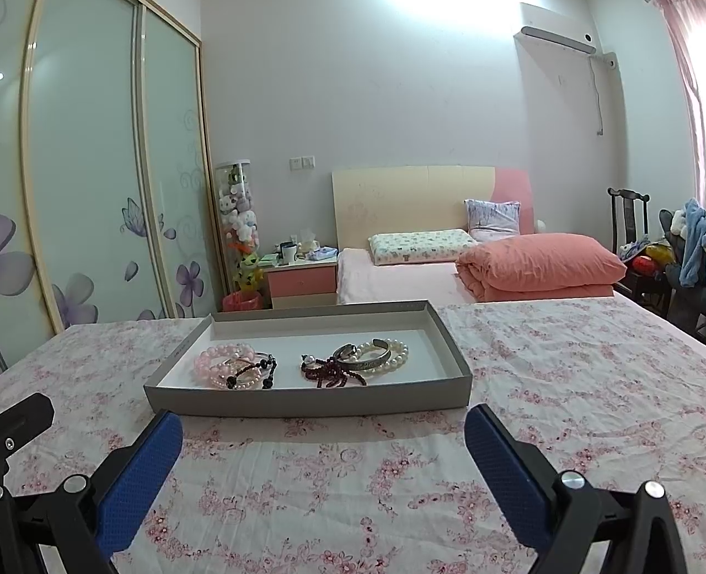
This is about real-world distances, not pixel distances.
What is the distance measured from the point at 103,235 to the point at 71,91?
25.92 inches

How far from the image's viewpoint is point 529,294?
1.205m

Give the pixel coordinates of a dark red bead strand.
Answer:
(327, 370)

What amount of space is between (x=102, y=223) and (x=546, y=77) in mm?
3159

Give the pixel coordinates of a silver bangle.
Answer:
[360,353]

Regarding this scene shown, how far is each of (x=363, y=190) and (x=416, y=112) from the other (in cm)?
70.8

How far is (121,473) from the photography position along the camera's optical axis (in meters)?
0.060

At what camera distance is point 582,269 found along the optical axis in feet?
3.788

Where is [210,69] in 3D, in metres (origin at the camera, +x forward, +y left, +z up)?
(2.018, 1.021, 1.671)

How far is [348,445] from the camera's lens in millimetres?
260

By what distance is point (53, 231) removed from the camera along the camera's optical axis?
82.8 cm

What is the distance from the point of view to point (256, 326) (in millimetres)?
481

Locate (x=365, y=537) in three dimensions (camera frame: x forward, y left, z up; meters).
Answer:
(0.172, -0.012, -0.157)

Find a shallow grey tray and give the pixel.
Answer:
(308, 399)

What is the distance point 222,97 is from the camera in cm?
209.1

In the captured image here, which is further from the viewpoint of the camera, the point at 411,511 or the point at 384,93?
the point at 384,93

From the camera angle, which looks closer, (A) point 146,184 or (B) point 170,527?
(B) point 170,527

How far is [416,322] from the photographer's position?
475mm

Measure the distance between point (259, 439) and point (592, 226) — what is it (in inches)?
122.30

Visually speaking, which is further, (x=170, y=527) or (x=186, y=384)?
(x=186, y=384)
